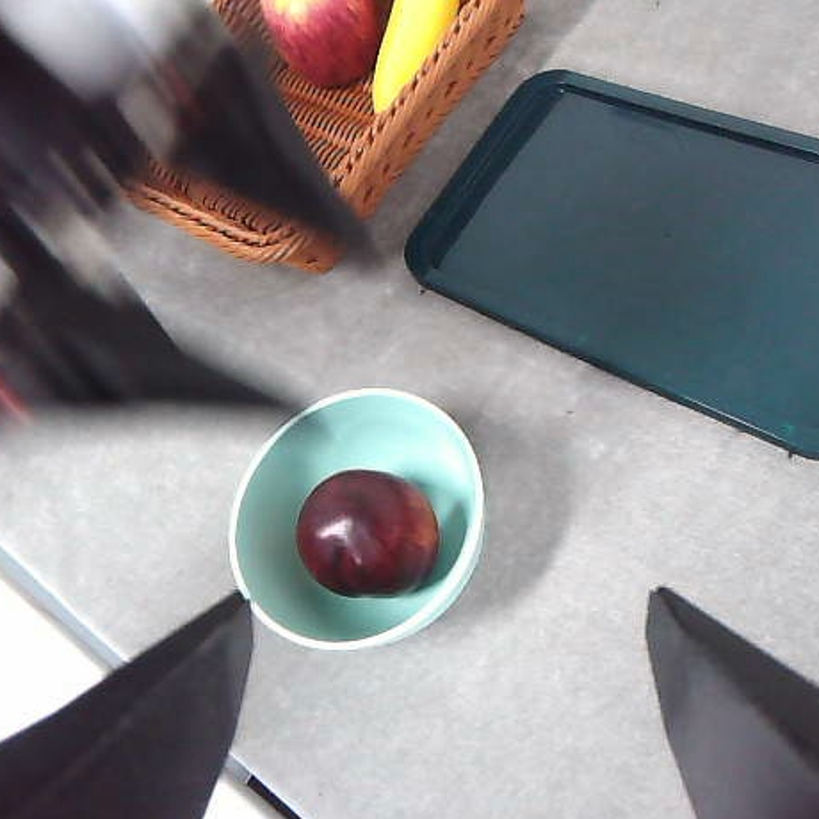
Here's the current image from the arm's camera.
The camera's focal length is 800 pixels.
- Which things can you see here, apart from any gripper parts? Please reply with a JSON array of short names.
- ["wicker basket", "red and yellow apple", "yellow banana-like fruit", "dark teal tray", "light green bowl", "dark red round fruit", "grey table surface"]
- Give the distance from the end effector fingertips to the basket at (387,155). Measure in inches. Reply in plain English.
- Distance is 15.5 inches.
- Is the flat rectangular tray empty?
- Yes, it looks empty.
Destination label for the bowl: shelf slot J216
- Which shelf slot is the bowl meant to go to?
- The bowl is meant to go to shelf slot J216.
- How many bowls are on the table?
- There is one bowl on the table.
